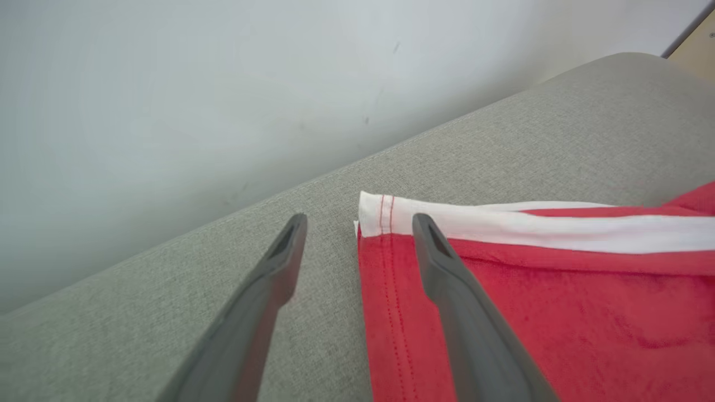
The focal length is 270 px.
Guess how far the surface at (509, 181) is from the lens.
19.3 centimeters
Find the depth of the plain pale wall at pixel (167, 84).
19.0 centimeters
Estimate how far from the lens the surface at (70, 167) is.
19.8 centimeters
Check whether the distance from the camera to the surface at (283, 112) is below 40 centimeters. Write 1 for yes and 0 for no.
1
